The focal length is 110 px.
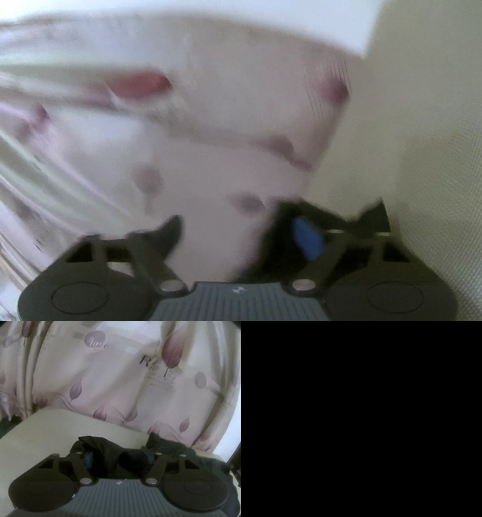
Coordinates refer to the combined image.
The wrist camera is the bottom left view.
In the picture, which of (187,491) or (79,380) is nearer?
(187,491)

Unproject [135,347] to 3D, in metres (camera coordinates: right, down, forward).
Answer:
(0.058, -0.261, 0.331)

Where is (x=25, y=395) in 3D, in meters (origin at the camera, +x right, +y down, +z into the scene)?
(-0.396, -0.107, 0.345)

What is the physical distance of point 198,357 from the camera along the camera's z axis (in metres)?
0.298

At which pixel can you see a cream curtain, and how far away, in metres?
[120,381], 0.390 metres

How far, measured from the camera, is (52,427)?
1.036 feet

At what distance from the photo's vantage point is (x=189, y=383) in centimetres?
35.4

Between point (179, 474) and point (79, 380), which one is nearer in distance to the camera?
point (179, 474)

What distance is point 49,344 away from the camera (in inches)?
11.22

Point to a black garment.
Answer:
(173, 449)

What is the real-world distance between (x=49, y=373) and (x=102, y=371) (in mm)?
208

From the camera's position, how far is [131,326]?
0.970 ft

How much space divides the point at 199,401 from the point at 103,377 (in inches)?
16.21

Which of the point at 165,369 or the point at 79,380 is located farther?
the point at 79,380

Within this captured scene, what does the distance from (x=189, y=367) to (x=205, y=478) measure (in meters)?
0.413

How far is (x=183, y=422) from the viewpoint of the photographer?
43.7cm

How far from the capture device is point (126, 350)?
0.340 meters

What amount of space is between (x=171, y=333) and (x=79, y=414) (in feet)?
1.488

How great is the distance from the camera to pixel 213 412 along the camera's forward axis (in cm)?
40.0
